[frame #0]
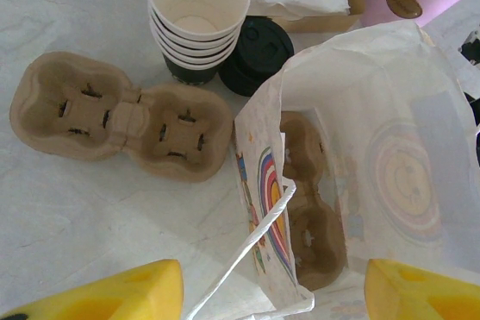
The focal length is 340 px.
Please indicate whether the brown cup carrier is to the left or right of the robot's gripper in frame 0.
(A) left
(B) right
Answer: (A)
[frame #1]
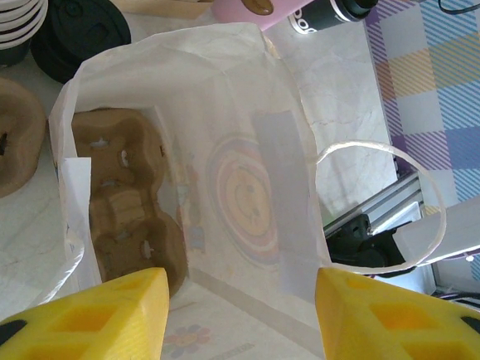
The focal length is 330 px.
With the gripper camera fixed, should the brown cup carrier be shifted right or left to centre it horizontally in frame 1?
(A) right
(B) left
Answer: (A)
